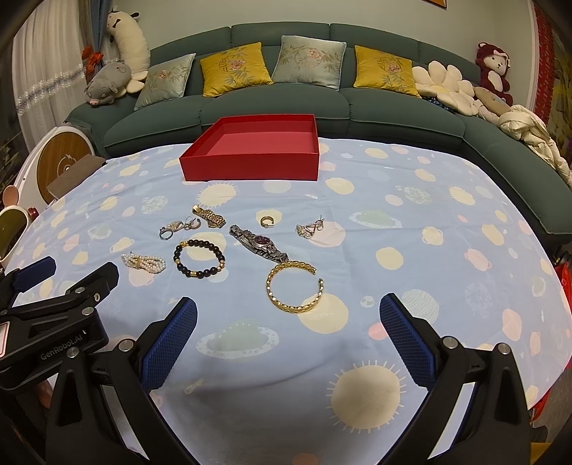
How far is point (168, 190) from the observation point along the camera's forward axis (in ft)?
1.18

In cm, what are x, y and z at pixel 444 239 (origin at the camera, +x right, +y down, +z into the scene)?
(22.2, 1.0, 25.8)

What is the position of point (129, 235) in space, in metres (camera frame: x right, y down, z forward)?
(-0.241, 0.005, 0.284)

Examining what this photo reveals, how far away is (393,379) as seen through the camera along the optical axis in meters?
0.15

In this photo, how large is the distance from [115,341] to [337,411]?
8.98 inches

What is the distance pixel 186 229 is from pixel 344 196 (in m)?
0.23

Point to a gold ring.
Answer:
(266, 220)

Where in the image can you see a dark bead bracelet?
(199, 259)

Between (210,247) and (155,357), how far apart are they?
0.664 feet

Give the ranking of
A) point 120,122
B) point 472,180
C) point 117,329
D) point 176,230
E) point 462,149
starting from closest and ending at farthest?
point 117,329 < point 176,230 < point 472,180 < point 462,149 < point 120,122

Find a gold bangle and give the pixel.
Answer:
(293, 287)

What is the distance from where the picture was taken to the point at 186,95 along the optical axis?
3.965 feet

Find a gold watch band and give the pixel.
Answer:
(209,216)

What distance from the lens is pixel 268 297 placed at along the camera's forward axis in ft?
0.71

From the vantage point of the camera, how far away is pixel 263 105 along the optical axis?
89.7cm

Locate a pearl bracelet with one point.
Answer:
[143,262]

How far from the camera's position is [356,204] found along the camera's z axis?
12.35 inches

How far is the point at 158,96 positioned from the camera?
3.569ft

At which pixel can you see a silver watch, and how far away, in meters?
(259, 243), 0.259 meters

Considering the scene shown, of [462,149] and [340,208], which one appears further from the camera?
[462,149]

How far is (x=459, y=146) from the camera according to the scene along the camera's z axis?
88.7cm

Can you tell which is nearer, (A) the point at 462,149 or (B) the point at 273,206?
(B) the point at 273,206

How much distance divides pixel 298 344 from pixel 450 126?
1.26m
